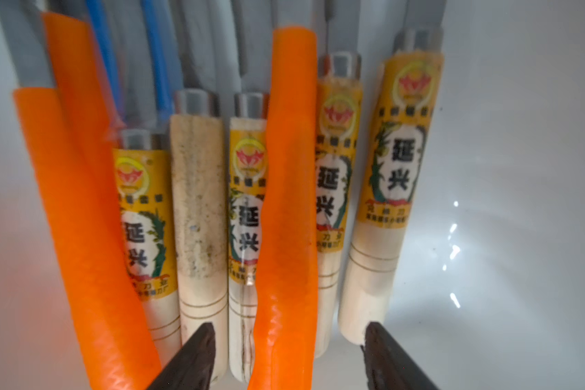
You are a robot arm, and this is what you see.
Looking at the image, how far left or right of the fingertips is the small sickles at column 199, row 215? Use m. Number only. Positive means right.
-0.036
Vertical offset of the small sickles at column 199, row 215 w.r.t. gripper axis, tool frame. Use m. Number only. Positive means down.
-0.042
